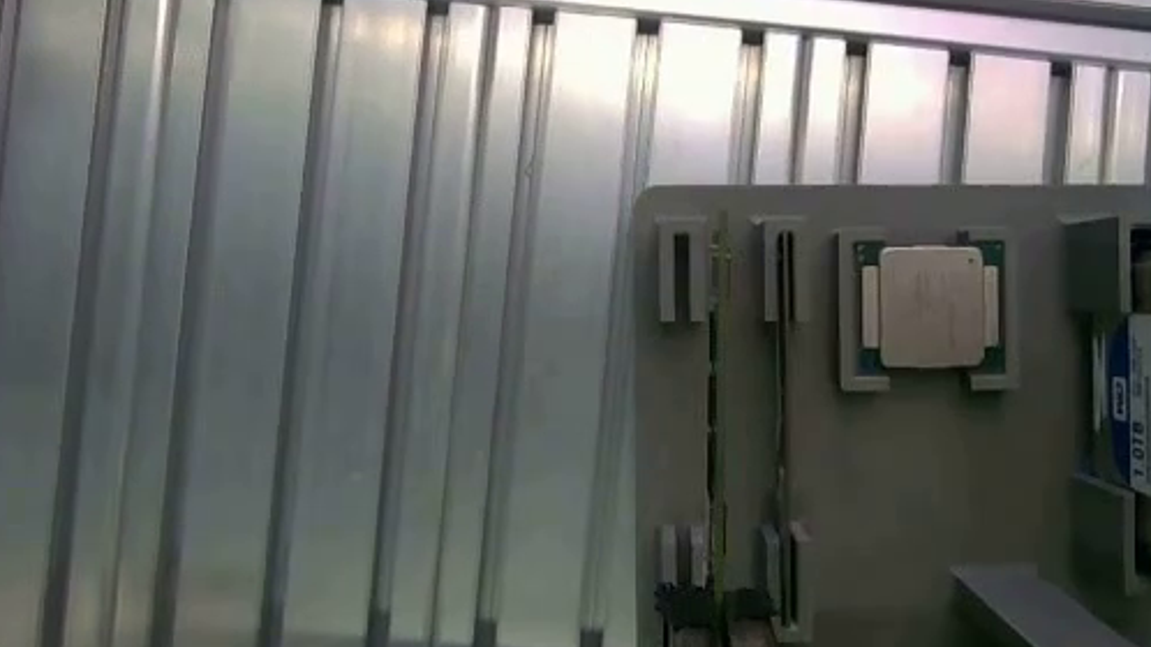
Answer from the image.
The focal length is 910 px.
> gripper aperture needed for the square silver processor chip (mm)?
38 mm
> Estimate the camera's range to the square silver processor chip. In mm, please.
323 mm
